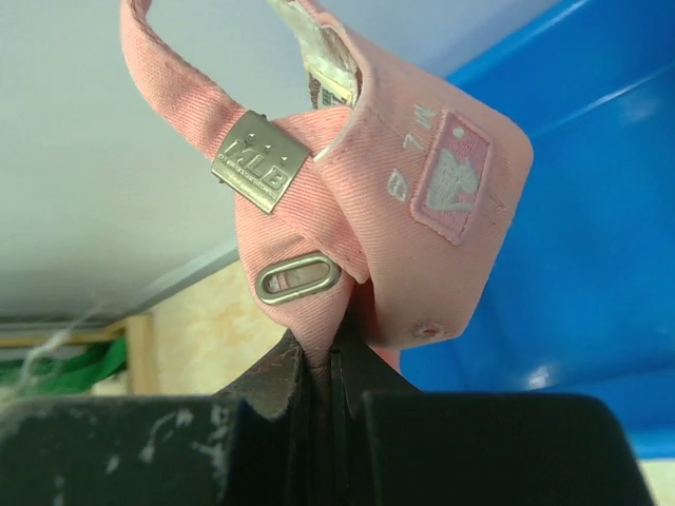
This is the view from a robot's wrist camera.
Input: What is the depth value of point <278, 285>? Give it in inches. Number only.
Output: 4.1
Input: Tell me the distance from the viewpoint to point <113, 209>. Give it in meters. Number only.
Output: 0.519
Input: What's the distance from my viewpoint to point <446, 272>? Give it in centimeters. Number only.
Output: 10.6
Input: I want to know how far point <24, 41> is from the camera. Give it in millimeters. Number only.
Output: 282
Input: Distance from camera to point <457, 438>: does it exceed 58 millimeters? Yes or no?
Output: No.
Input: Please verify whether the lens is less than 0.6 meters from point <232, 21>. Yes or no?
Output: Yes.
